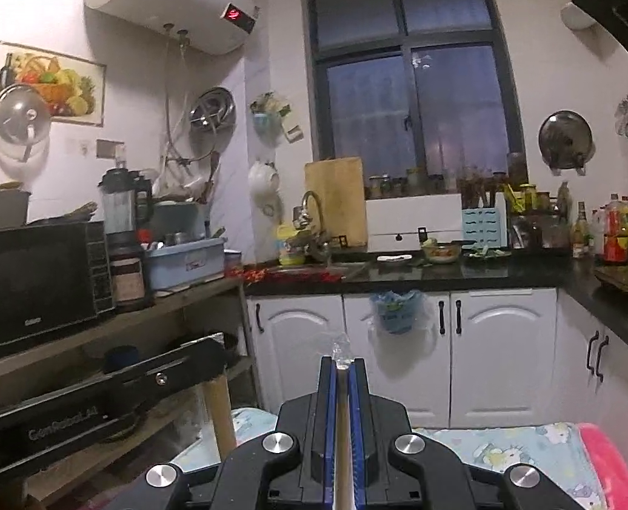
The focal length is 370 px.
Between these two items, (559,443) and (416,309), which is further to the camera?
(416,309)

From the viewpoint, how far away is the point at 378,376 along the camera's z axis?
1.418 m

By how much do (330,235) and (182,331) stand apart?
0.868m

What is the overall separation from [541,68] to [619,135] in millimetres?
528

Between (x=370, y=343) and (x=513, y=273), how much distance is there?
2.023ft

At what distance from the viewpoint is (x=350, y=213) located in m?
1.927

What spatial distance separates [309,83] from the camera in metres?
1.987

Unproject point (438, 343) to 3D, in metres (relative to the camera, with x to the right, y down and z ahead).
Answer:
(0.463, 0.327, 1.308)

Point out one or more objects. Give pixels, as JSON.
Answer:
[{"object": "single wooden chopstick", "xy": [342, 492]}]

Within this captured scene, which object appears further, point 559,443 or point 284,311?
point 284,311

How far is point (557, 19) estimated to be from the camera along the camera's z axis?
1.394m

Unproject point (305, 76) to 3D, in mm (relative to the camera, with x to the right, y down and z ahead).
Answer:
(-64, -1025, 1967)

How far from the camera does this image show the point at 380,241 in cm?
191.6

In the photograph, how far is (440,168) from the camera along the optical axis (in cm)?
187.1

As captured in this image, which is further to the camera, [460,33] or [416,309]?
[460,33]

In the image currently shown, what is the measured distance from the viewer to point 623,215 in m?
1.122

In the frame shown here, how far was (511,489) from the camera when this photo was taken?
0.056 meters

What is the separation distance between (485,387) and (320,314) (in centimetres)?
72.0
